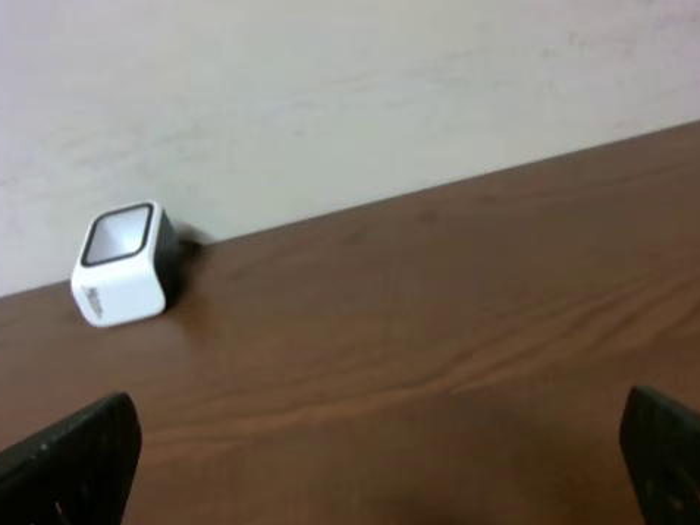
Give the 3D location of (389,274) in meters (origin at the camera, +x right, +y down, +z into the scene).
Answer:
(0.038, 0.012, 0.447)

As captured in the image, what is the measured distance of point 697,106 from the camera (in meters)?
0.554

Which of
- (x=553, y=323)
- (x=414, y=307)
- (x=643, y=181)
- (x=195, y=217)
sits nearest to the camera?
(x=553, y=323)

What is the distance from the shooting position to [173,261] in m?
0.542

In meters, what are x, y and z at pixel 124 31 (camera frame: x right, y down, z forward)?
(-0.231, -0.237, 0.496)

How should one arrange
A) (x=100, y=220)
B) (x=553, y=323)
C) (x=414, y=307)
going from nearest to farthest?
(x=553, y=323) < (x=414, y=307) < (x=100, y=220)

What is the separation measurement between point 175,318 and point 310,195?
216 millimetres

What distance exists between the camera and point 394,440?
0.289m

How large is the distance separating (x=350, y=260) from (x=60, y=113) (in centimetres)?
35.7

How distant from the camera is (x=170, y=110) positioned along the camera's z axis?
535mm

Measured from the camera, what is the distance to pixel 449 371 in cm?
32.4

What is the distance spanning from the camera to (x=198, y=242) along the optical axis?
61.5cm

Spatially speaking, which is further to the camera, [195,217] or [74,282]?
[195,217]

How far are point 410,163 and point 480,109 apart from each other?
0.336 feet

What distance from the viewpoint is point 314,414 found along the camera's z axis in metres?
0.324

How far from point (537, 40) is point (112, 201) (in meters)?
0.527

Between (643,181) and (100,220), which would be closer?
(643,181)

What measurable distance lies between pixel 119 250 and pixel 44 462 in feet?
1.511

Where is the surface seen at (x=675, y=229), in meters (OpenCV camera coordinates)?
(0.281, -0.028, 0.393)

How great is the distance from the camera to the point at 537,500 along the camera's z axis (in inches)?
9.21

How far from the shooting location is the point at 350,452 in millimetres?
291

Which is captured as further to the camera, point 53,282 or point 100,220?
point 53,282

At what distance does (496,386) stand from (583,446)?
6.3cm
